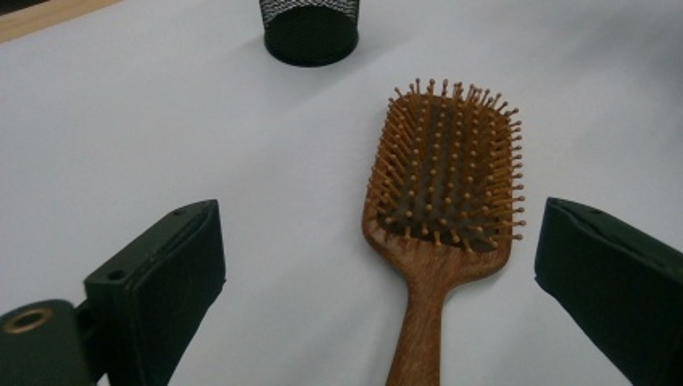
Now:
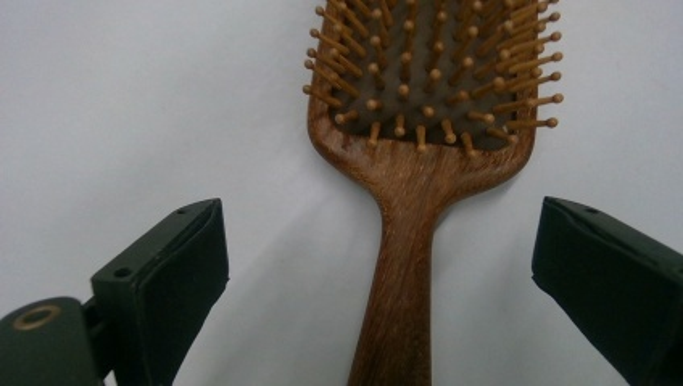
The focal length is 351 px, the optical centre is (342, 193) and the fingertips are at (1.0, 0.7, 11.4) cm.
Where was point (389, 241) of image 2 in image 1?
[413, 305]
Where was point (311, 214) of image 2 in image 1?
[356, 285]
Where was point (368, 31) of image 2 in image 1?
[406, 171]
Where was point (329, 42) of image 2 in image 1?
[380, 174]
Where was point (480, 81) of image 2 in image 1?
[475, 207]
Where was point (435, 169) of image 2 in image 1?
[445, 260]
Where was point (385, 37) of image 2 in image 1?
[417, 176]
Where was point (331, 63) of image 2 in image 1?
[381, 187]
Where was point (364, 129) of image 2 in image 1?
[400, 229]
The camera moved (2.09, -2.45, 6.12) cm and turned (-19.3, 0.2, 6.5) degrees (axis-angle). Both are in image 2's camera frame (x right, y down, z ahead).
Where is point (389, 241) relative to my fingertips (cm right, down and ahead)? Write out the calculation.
In image 1: (413, 305)
Lens distortion: small
Without the rotation = (413, 305) rotated by (19.3, -0.2, -6.5) degrees = (414, 175)
Disparity in y = 175 - 241 = -66 px
Pixels from centre = 175 - 193 = -18 px
Depth = (focal length × move down - pixels from centre × move ahead) / disparity = (351 × (-2.45) - (-18) × 6.12) / (-66) = (-859.95 - (-110.16)) / (-66) = -749.79 / (-66) = 11.4 cm
Right of the camera = (x - centre x) × depth / focal length = (389 - 342) × 11.4 / 351 = 1.5 cm
Down from the camera = (y - centre y) × depth / focal length = (241 - 193) × 11.4 / 351 = 1.6 cm
From the fingertips = (right, down, depth) - fingertips = (1.5, 1.6, 11.4) - (1.0, 0.7, 11.4) = (0.5, 0.9, 0.0) cm
If I closed now, would that point be between the fingertips? yes
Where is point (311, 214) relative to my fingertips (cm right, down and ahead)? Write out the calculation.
In image 1: (356, 285)
Lens distortion: small
Without the rotation = (356, 285) rotated by (19.3, -0.2, -6.5) degrees = (358, 163)
Disparity in y = 163 - 214 = -51 px
Pixels from centre = 163 - 193 = -30 px
Depth = (focal length × move down - pixels from centre × move ahead) / disparity = (351 × (-2.45) - (-30) × 6.12) / (-51) = (-859.95 - (-183.6)) / (-51) = -676.35 / (-51) = 13.3 cm
Right of the camera = (x - centre x) × depth / focal length = (311 - 342) × 13.3 / 351 = -1.2 cm
Down from the camera = (y - centre y) × depth / focal length = (214 - 193) × 13.3 / 351 = 0.8 cm
From the fingertips = (right, down, depth) - fingertips = (-1.2, 0.8, 13.3) - (1.0, 0.7, 11.4) = (-2.2, 0.1, 1.9) cm
If I closed now, would that point be between the fingertips? no
